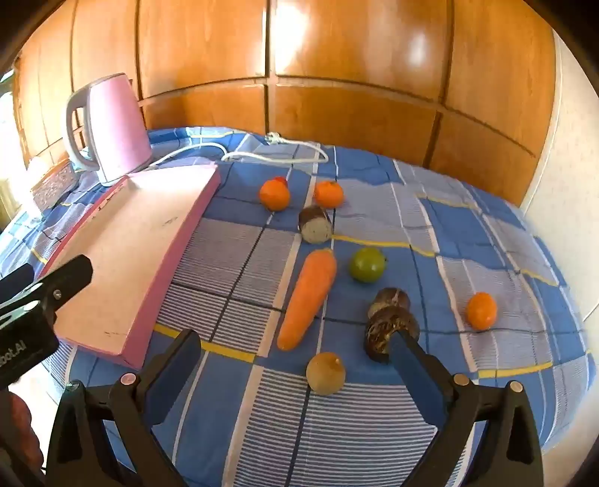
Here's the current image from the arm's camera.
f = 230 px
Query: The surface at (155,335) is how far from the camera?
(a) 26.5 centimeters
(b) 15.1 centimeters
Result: (b)
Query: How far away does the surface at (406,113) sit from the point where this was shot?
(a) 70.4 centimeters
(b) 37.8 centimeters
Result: (b)
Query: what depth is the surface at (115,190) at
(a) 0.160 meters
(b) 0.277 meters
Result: (b)
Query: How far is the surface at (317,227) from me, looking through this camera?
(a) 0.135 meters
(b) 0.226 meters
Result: (b)
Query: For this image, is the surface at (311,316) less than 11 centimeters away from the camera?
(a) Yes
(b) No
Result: (b)
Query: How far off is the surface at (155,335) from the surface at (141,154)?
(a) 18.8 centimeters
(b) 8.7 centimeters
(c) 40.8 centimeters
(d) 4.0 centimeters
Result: (c)
